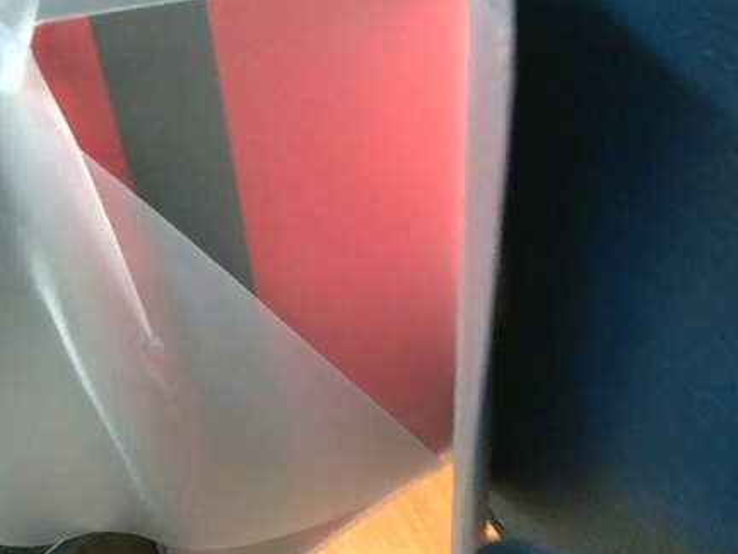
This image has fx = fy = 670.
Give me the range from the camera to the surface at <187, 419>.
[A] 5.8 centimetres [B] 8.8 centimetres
[B] 8.8 centimetres
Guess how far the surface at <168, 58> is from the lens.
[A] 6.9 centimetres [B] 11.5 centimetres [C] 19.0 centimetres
[A] 6.9 centimetres
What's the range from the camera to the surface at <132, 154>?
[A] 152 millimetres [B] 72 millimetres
[B] 72 millimetres
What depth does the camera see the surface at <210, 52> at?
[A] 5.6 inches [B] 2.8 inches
[B] 2.8 inches
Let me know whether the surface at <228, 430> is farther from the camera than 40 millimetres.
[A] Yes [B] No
[A] Yes
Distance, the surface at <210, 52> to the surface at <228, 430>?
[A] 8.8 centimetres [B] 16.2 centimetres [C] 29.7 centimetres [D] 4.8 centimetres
[D] 4.8 centimetres
